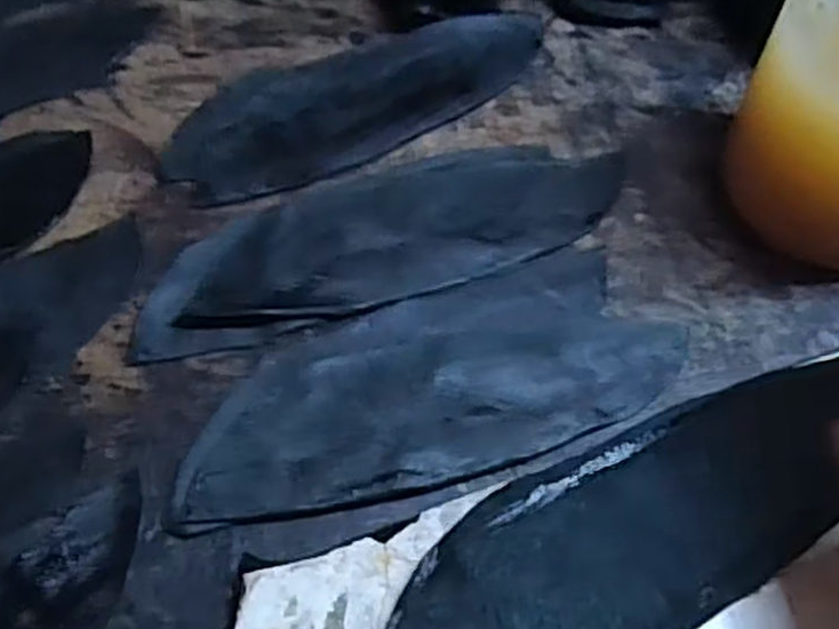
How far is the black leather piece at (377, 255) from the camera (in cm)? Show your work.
Edges: (138, 317), (623, 174)
True span ≈ 22.9 cm
Apparent span = √((623 - 138)² + (317 - 174)²) = 506 px
Focal length ≈ 890 px
Distance from the camera = focal length · true span / apparent span = 890 · 22.9 / 506 = 40.3 cm
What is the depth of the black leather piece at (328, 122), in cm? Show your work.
Edges: (159, 159), (536, 56)
True span ≈ 20.1 cm
Apparent span = √((536 - 159)² + (159 - 56)²) = 391 px
Distance from the camera = focal length · true span / apparent span = 890 · 20.1 / 391 = 45.8 cm
